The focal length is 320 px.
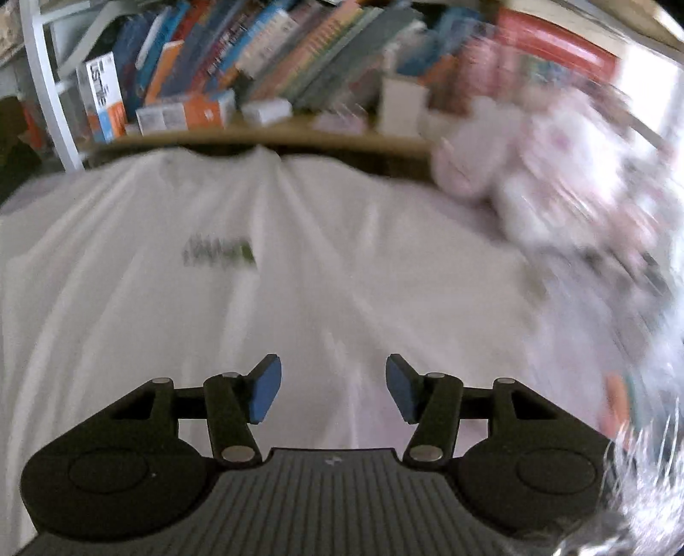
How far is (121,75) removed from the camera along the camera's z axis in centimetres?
34.7

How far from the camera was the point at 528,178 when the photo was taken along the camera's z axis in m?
0.262

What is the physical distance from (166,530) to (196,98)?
0.474 meters

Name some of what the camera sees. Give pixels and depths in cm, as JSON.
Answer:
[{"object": "small white charger block", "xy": [267, 110], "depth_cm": 35.7}, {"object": "wooden shelf", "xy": [265, 138], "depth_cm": 37.2}]

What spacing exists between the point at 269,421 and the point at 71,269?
0.897 feet

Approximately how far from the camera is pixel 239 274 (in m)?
0.257

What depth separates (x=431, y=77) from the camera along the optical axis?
0.325 meters

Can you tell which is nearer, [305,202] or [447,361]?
[447,361]

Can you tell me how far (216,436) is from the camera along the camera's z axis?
0.203 ft

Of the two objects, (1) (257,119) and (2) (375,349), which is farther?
(1) (257,119)

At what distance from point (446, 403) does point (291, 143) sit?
0.378 m

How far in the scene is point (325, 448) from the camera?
0.181m

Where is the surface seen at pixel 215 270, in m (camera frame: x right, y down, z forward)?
(-0.100, -0.015, 0.261)

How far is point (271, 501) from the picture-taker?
44 millimetres

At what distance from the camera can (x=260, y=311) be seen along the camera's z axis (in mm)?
236

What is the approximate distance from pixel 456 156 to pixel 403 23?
0.186 meters

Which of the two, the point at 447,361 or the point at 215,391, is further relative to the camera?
the point at 447,361

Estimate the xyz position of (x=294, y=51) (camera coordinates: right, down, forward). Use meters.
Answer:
(-0.050, -0.309, 0.336)
